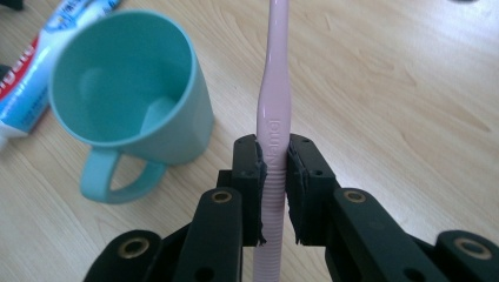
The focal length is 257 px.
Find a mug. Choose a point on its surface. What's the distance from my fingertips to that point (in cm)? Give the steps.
Where the fingertips would meet: at (269, 155), depth ≈ 11.2 cm
Mug: at (130, 100), depth ≈ 21.0 cm
Ahead = object depth - fingertip depth = 21.0 - 11.2 = 9.8 cm
Right of the fingertips ≈ -10.7 cm
Down from the fingertips ≈ -4.0 cm
Straight-line distance = √(ahead² + right² + down²) = √(9.8² + (-10.7)² + (-4.0)²) = 15.1 cm
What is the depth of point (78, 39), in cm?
15.6
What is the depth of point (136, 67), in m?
0.194
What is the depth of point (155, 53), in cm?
18.6
